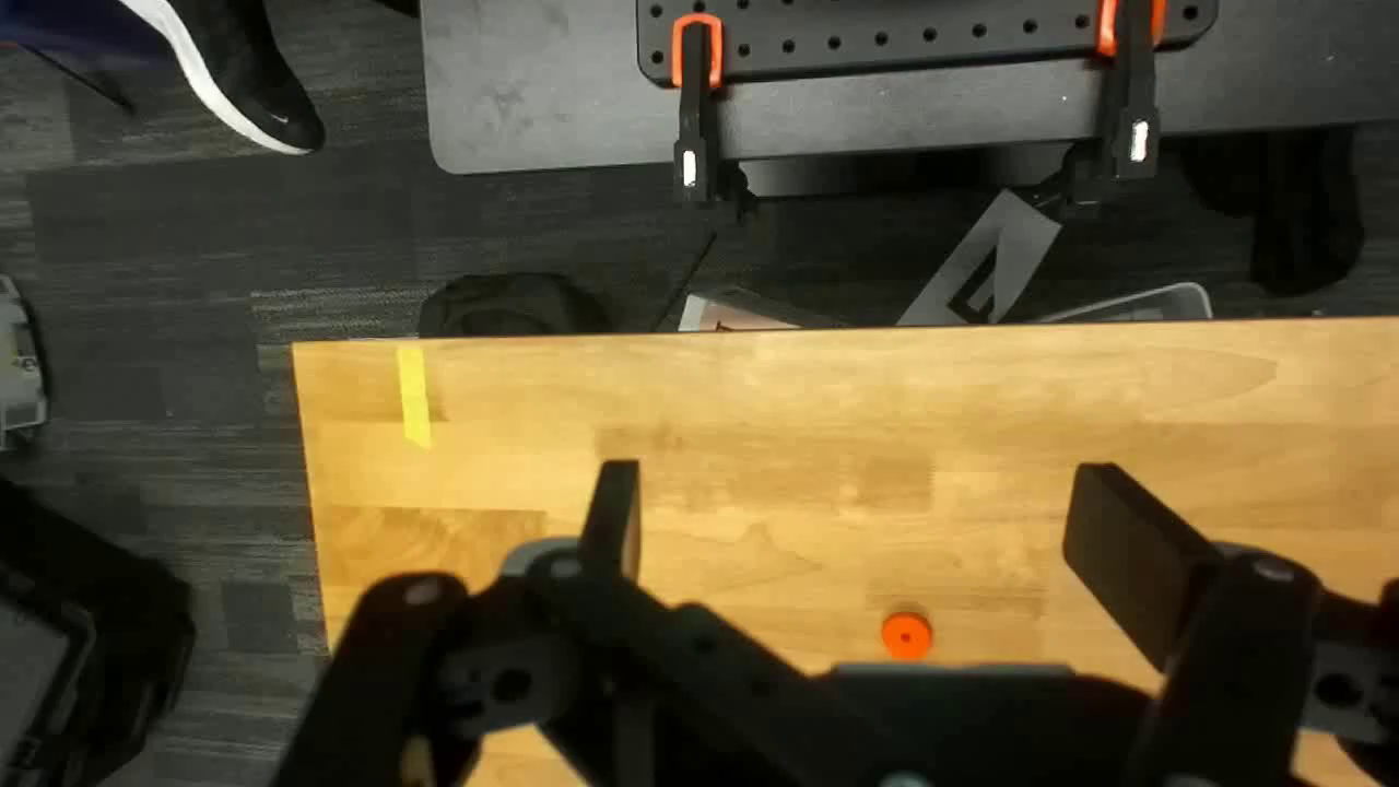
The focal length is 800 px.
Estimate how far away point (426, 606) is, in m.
0.104
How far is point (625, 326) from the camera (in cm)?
151.5
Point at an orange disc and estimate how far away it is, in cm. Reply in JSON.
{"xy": [906, 635], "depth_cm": 62.5}
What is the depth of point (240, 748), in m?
2.006
